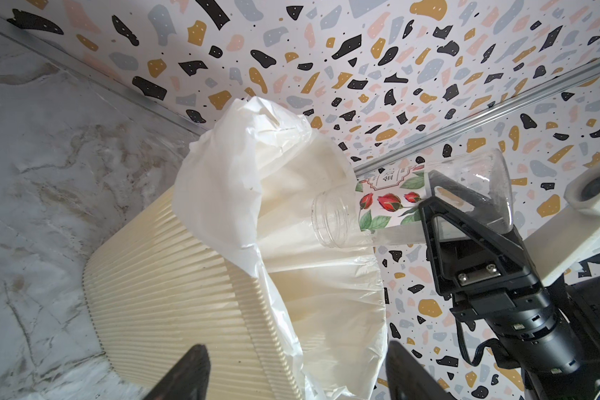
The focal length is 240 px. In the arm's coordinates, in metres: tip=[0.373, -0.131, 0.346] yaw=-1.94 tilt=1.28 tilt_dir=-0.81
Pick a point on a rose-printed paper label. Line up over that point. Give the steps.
Rose-printed paper label: pixel (385, 201)
Spot straight below the gripper: (43, 376)
Gap right in the image ~ 0.076 m
Gap up in the image ~ 0.106 m
Image right, in the arm's axes = (cos(yaw), sin(yaw)) = (cos(-1.94), sin(-1.94)) = (-0.361, -0.933)
Image up, in the arm's axes = (-sin(yaw), cos(yaw)) = (0.933, -0.361)
Move = gap right * image right + gap up * image up = 0.076 * (-0.361, -0.933) + 0.106 * (0.933, -0.361) = (0.071, -0.109) m
Target = tip + move = (0.373, -0.131) + (0.071, -0.109) = (0.444, -0.240) m
Length of the move = sqrt(0.071**2 + (-0.109)**2) = 0.130 m
Already lined up (within 0.02 m)? 0.130 >= 0.02, so no
